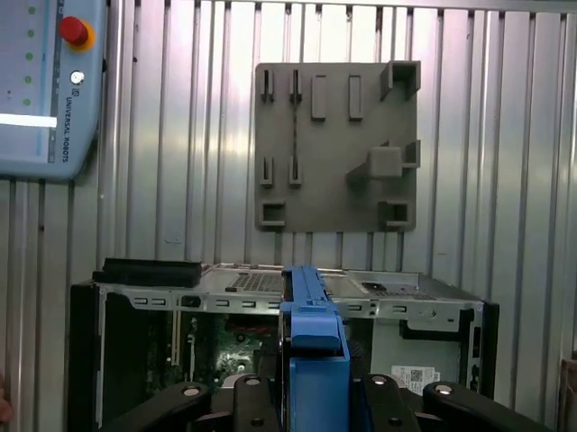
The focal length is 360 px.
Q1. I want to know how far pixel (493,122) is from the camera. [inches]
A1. around 18.4 in

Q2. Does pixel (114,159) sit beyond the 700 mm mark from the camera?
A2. no

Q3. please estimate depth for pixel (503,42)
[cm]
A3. around 46.6 cm

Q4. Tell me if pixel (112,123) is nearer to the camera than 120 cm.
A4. yes

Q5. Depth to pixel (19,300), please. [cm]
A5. around 47.7 cm

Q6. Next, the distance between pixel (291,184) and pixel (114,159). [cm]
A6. around 23.9 cm

